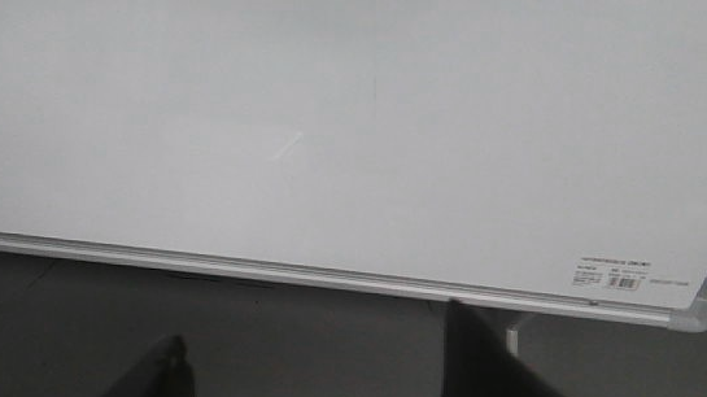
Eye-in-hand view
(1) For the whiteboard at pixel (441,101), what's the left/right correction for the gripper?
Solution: right by 7.4 cm
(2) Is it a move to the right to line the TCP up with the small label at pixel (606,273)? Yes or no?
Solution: yes
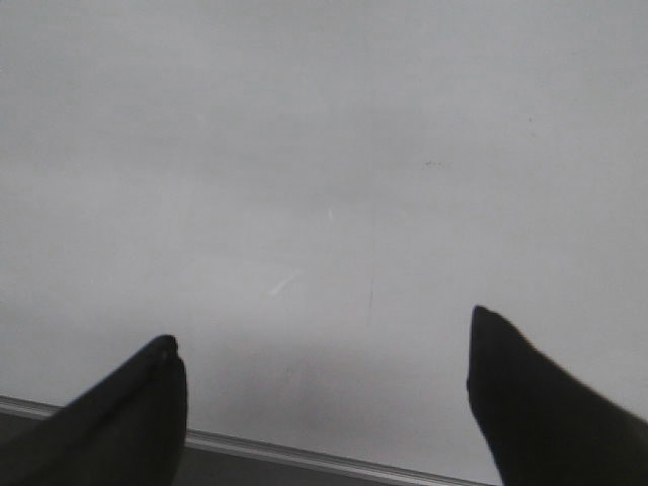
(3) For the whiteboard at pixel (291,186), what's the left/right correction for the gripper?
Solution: left by 2.2 cm
